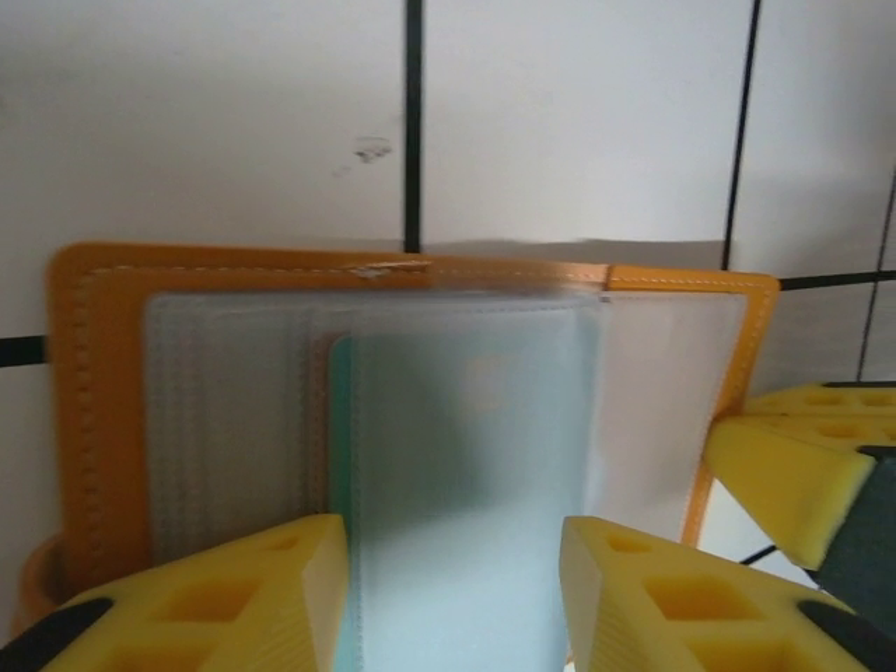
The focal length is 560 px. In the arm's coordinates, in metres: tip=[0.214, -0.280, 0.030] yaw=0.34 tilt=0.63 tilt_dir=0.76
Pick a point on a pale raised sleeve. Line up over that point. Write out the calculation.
Pale raised sleeve: at (462, 436)
Spot straight below the gripper: (430, 521)
Error right in the picture ≈ 0.007 m
Error up in the picture ≈ 0.016 m
Picture right, in the arm's axes = (cos(yaw), sin(yaw)) = (cos(0.34), sin(0.34)) = (0.943, 0.333)
Picture up, in the arm's axes = (-sin(yaw), cos(yaw)) = (-0.333, 0.943)
Move = error right · picture right + error up · picture up = 0.007 · (0.943, 0.333) + 0.016 · (-0.333, 0.943) = (0.001, 0.017) m
New position = tip + move = (0.214, -0.280) + (0.001, 0.017) = (0.215, -0.263) m
Distance to move = √(0.001² + 0.017²) = 0.017 m
Lined up before moving (within 0.02 m)? 0.017 < 0.02, so yes
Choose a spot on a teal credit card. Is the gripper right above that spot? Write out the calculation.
Teal credit card: at (339, 478)
Spot straight below the gripper: (430, 521)
Error right in the picture ≈ -0.016 m
Error up in the picture ≈ 0.012 m
Picture right, in the arm's axes = (cos(yaw), sin(yaw)) = (cos(0.34), sin(0.34)) = (0.943, 0.333)
Picture up, in the arm's axes = (-sin(yaw), cos(yaw)) = (-0.333, 0.943)
Move = error right · picture right + error up · picture up = -0.016 · (0.943, 0.333) + 0.012 · (-0.333, 0.943) = (-0.019, 0.006) m
New position = tip + move = (0.214, -0.280) + (-0.019, 0.006) = (0.195, -0.274) m
Distance to move = √((-0.019)² + 0.006²) = 0.01992 m
Lined up (within 0.02 m)? 0.01992 < 0.02, so yes
